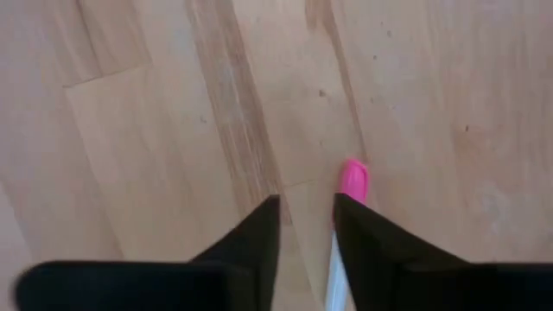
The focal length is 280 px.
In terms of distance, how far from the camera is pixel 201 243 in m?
0.15

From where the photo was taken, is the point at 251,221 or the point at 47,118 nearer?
the point at 251,221

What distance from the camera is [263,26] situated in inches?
5.36

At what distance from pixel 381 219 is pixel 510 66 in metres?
0.12

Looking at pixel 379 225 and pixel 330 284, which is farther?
pixel 330 284

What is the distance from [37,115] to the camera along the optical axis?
13.9 centimetres

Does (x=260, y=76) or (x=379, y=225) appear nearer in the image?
(x=379, y=225)

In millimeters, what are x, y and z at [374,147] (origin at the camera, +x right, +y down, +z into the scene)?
(50, -5, 145)

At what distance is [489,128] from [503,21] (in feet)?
0.17

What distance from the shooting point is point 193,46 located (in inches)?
5.38

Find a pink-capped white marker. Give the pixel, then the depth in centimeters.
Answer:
[353, 185], 14.1 centimeters

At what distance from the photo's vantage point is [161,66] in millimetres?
137

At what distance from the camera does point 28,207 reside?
144 millimetres

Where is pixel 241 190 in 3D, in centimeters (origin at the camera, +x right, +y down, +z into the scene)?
(-1.9, 1.8, 14.6)

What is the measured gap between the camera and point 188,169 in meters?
0.14

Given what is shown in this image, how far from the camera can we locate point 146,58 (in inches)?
5.38

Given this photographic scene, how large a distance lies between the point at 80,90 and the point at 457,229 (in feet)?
0.69

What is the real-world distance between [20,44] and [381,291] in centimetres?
18.5
